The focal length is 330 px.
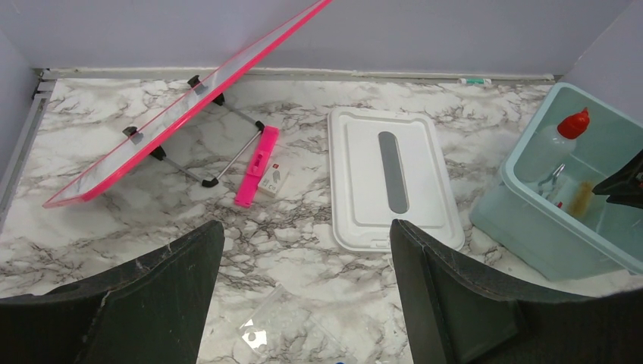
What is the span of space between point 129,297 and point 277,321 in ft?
1.271

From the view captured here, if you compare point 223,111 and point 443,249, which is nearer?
point 443,249

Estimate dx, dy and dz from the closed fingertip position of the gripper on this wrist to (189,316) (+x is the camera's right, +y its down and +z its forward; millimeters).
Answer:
(-38, 24, -41)

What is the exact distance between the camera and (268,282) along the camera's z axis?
1.488ft

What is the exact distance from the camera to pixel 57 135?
0.523 metres

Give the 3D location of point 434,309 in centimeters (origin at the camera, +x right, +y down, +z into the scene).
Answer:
(3.2, 3.6, 9.6)

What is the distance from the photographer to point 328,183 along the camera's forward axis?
1.817 ft

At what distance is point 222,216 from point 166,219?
8.0cm

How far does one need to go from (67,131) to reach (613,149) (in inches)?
36.66

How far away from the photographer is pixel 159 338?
0.288 feet

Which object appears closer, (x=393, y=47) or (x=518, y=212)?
(x=518, y=212)

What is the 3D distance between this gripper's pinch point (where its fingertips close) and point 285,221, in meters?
0.362

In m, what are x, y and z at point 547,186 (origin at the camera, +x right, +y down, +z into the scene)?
(0.427, 0.001, 0.622)

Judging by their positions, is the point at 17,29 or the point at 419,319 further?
the point at 17,29

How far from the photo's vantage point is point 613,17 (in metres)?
0.722

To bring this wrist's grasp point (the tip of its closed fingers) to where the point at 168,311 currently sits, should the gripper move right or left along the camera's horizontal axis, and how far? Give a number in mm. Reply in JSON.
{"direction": "left", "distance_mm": 38}

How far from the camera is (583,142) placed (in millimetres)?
595

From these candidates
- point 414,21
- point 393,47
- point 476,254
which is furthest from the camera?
point 393,47

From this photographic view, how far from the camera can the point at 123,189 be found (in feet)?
1.613

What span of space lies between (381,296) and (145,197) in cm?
37.9

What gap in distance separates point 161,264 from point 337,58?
0.677 meters

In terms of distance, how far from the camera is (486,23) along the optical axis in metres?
0.680

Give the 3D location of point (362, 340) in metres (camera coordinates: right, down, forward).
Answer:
(0.051, 0.204, 0.433)

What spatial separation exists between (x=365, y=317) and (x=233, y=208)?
0.816 ft

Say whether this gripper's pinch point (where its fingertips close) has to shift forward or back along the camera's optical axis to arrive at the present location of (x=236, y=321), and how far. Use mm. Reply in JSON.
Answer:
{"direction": "forward", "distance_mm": 273}

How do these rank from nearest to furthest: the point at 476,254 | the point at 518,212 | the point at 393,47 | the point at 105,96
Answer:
the point at 518,212 → the point at 476,254 → the point at 105,96 → the point at 393,47

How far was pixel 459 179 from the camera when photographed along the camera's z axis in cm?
60.2
